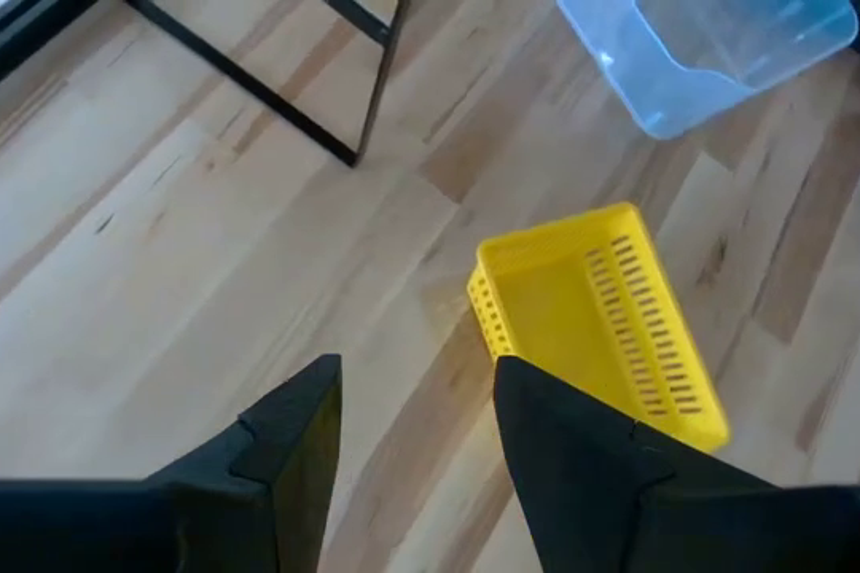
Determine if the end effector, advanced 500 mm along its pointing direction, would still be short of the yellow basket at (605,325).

nope

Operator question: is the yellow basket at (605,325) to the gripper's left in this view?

nope

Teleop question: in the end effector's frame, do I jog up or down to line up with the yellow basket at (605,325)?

down

